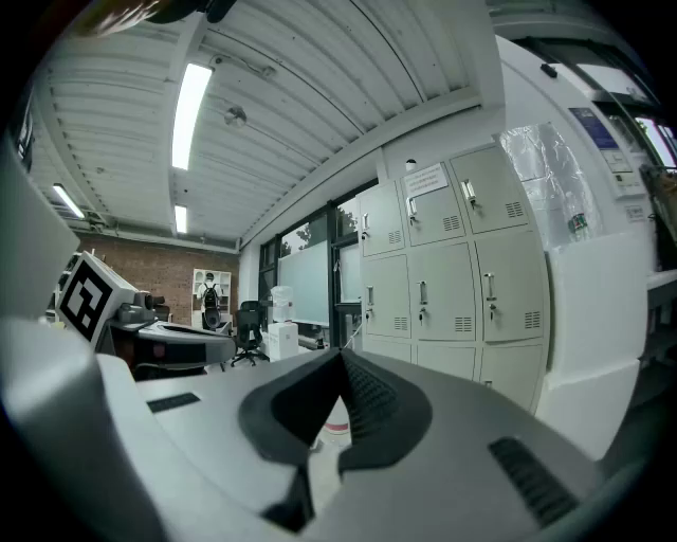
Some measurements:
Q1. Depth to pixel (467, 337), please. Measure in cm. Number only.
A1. 54.7

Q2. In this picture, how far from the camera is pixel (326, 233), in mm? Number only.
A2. 2370

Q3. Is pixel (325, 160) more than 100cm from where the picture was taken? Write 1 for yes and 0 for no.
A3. 1

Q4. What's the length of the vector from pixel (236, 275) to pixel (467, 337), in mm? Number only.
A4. 5155

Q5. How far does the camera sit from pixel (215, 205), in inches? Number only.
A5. 97.9

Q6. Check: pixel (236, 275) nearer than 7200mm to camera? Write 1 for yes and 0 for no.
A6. 1

